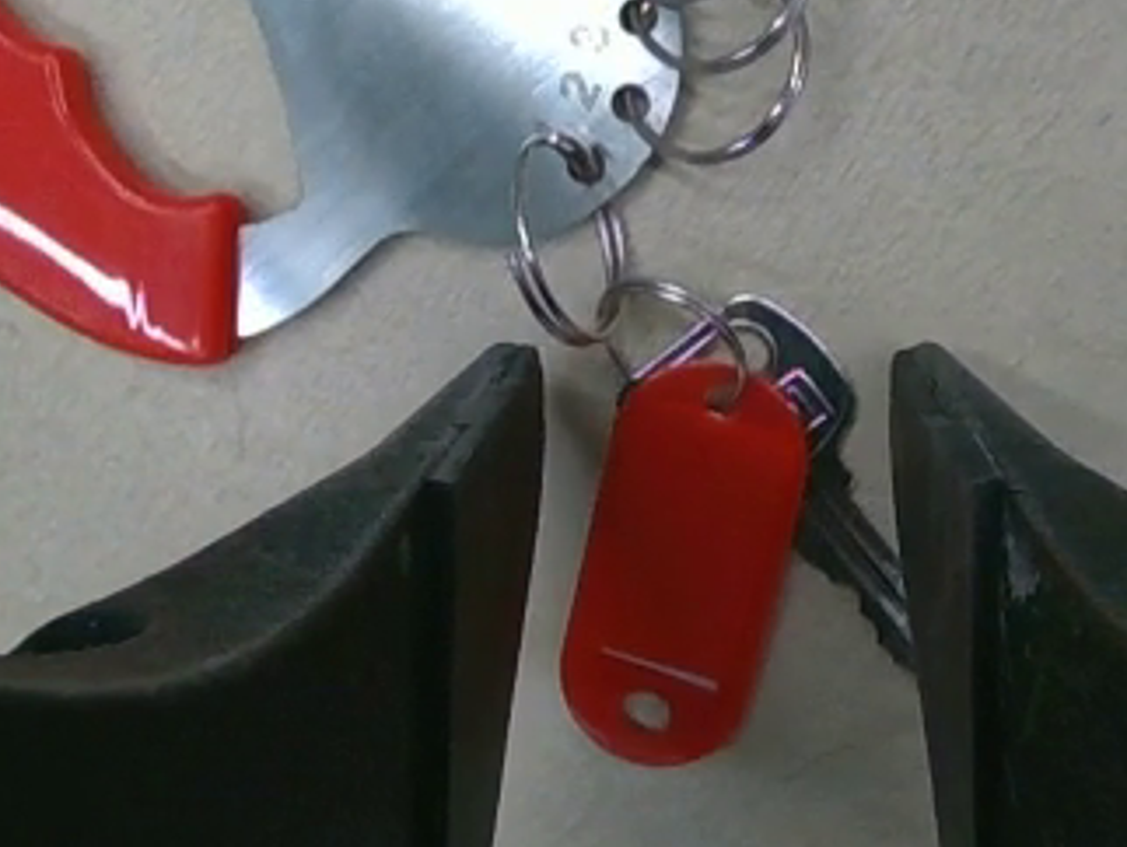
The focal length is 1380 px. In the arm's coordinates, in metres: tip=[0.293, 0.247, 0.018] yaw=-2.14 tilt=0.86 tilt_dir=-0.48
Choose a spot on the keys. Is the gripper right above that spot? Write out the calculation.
Keys: pixel (680, 568)
Going straight down, the gripper lands at: (716, 370)
Offset right in the picture ≈ -0.004 m
Offset up in the picture ≈ -0.023 m
Picture right, in the arm's axes = (cos(yaw), sin(yaw)) = (cos(-2.14), sin(-2.14)) = (-0.539, -0.842)
Picture up, in the arm's axes = (-sin(yaw), cos(yaw)) = (0.842, -0.539)
Move = offset right · picture right + offset up · picture up = -0.004 · (-0.539, -0.842) + (-0.023) · (0.842, -0.539) = (-0.017, 0.016) m
New position = tip + move = (0.293, 0.247) + (-0.017, 0.016) = (0.276, 0.263) m
Length of the move = √((-0.017)² + 0.016²) = 0.023 m
Lined up (within 0.02 m)? 0.023 ≥ 0.02, so no
